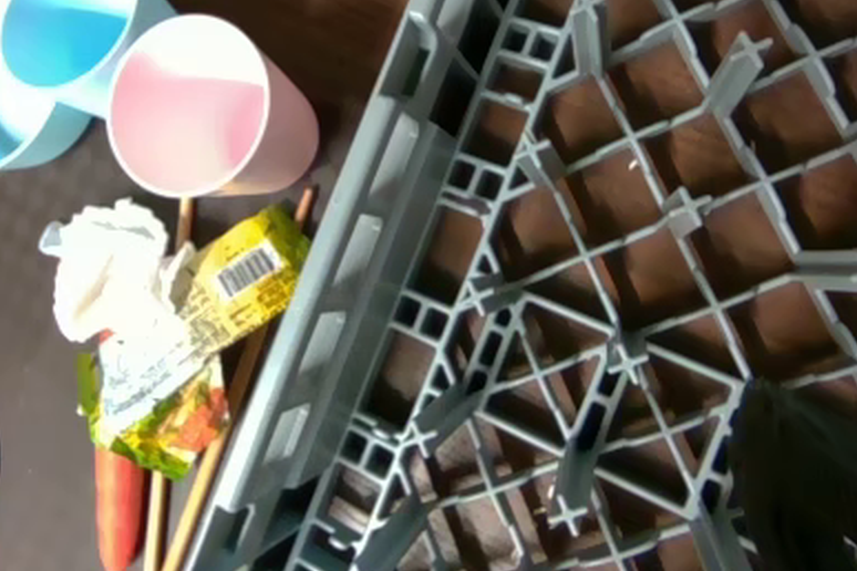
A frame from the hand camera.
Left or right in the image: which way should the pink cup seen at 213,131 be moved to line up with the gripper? right
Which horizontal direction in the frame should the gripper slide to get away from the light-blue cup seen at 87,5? right
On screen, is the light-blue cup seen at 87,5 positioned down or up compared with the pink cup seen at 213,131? up
